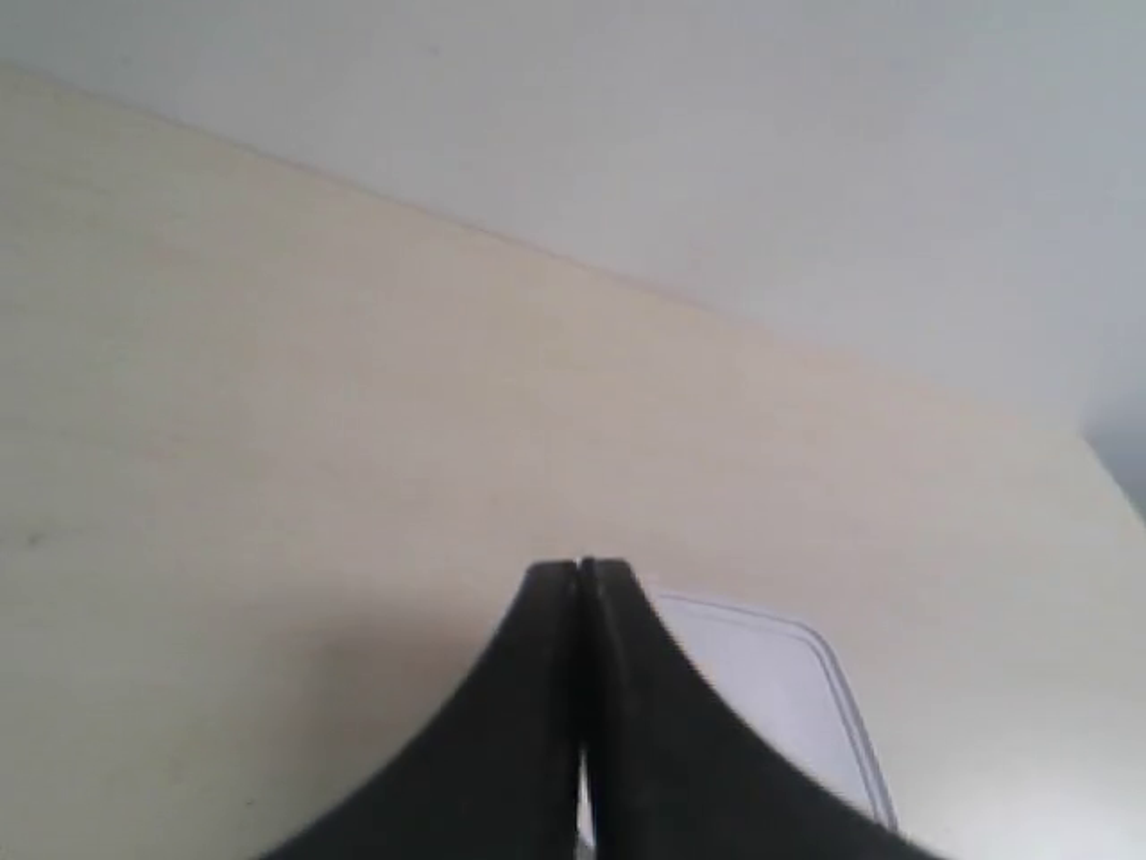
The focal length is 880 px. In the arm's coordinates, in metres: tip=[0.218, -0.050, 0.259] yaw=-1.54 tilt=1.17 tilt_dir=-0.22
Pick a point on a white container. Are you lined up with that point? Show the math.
White container: at (774, 697)
Spot straight below the gripper: below the picture
Error right in the picture ≈ 0.295 m
Error up in the picture ≈ 0.160 m
Picture right, in the arm's axes = (cos(yaw), sin(yaw)) = (cos(-1.54), sin(-1.54)) = (0.031, -1.000)
Picture up, in the arm's axes = (-sin(yaw), cos(yaw)) = (1.000, 0.031)
Move = error right * picture right + error up * picture up = 0.295 * (0.031, -1.000) + 0.160 * (1.000, 0.031) = (0.169, -0.290) m
Goal = tip + move = (0.218, -0.050) + (0.169, -0.290) = (0.387, -0.340) m
Distance to move = sqrt(0.169^2 + (-0.290)^2) = 0.336 m
Lined up (within 0.02 m)? 0.336 >= 0.02, so no
